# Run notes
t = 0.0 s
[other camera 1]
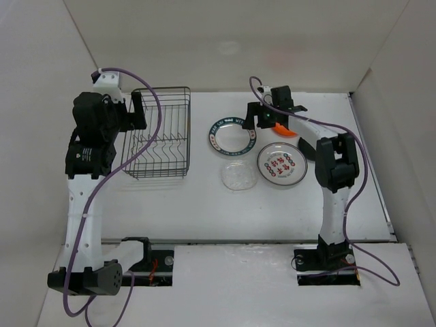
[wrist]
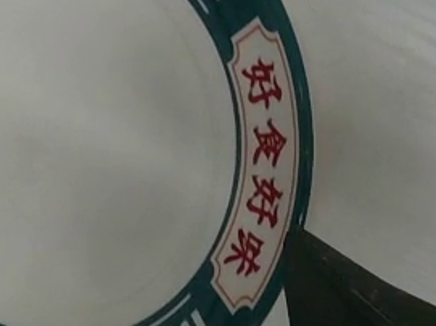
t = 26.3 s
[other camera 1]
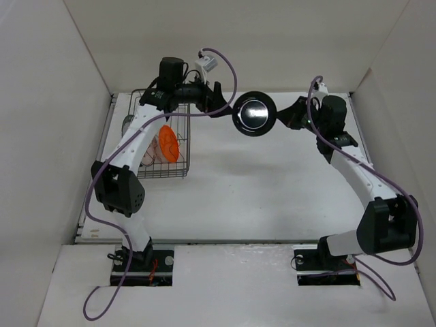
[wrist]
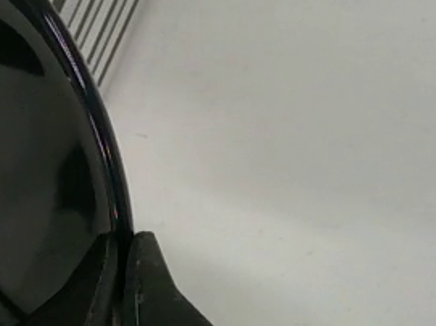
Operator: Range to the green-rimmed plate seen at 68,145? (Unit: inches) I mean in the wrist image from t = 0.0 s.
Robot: 9.0
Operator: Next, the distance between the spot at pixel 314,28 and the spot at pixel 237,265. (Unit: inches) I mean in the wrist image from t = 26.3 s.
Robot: 7.0
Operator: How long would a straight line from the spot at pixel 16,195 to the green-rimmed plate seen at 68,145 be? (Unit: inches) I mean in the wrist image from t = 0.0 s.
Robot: 1.2
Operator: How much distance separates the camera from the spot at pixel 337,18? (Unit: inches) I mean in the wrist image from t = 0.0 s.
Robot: 7.8
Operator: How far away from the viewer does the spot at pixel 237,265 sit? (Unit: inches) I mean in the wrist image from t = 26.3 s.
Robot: 16.7
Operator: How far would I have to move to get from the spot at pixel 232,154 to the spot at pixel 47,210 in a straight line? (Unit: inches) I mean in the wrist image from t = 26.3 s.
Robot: 11.4
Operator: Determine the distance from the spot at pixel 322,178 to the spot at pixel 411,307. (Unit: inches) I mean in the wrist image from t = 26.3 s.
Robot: 3.8
